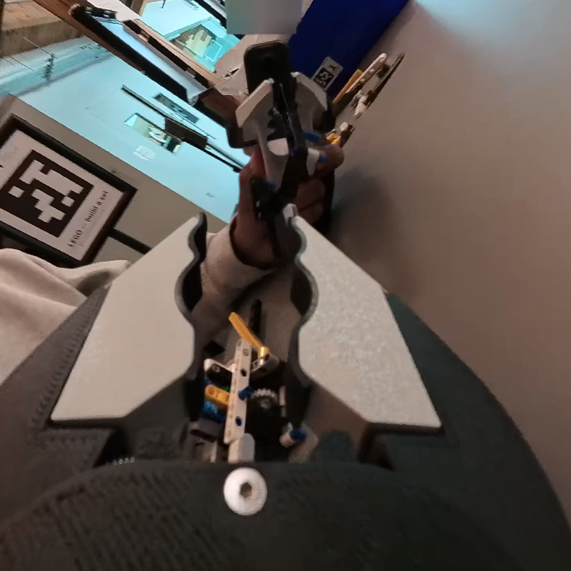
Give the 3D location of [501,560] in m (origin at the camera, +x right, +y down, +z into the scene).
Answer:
(0.026, 0.033, 0.051)

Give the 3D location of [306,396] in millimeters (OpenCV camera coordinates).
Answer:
(3, 22, 76)

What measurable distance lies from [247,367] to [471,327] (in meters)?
0.132

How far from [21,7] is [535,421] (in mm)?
5458

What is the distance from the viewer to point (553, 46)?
0.189 meters

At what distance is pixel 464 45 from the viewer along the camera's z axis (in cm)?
26.7

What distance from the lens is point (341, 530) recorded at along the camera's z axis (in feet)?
0.168

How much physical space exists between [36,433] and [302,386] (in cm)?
4.9

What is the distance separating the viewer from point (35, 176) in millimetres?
704

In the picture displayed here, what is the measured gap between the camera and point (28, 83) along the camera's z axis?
3541mm

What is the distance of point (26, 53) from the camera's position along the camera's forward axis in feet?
12.574

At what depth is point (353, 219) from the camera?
28.4 centimetres

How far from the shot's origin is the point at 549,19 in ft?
0.662

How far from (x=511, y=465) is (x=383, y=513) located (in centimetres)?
2.6

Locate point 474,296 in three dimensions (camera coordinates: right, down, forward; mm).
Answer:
(78, 2, 162)

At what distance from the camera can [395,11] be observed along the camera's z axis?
44.4 centimetres

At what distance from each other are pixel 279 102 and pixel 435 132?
0.113m
